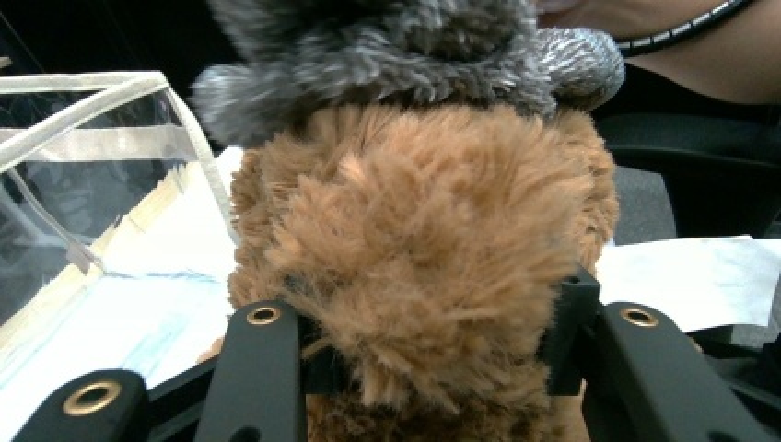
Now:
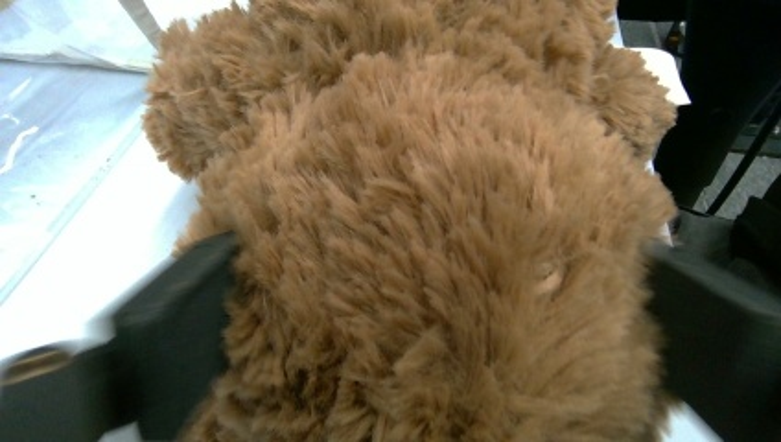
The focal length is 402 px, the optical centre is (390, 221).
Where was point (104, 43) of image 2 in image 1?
[215, 256]
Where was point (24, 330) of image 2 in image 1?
out of view
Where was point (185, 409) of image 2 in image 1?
on the gripper
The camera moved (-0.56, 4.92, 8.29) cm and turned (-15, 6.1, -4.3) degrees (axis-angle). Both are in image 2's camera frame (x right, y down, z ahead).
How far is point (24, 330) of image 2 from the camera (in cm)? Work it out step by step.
Match in image 1: out of view, so can't triangulate
Estimated depth ≈ 17.5 cm
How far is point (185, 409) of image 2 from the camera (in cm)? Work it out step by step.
Match in image 1: it moves with the camera, so can't triangulate
Estimated depth ≈ 6.5 cm
